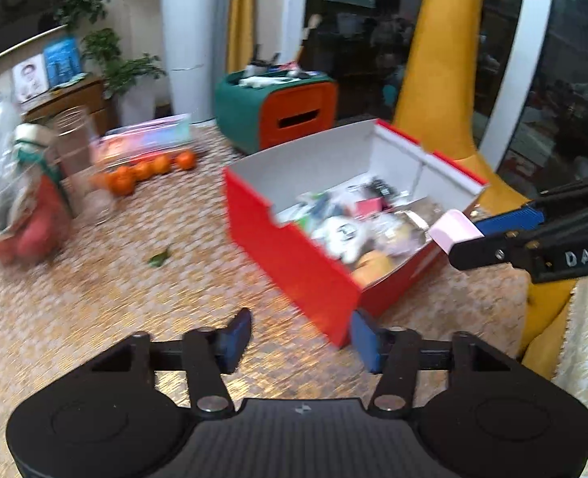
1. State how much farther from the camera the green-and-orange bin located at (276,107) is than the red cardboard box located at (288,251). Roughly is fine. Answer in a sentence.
That's about 15 centimetres.
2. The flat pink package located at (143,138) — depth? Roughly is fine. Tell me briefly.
Roughly 49 centimetres.
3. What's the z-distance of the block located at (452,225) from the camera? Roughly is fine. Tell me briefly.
19 centimetres, roughly.
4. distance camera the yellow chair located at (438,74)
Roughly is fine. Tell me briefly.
About 48 centimetres.
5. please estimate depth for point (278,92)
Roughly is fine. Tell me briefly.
Around 42 centimetres.
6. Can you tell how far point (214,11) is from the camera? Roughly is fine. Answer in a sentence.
That's 118 centimetres.
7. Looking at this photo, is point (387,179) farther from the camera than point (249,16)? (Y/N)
N.
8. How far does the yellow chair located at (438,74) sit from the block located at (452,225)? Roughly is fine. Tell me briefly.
Just about 46 centimetres.
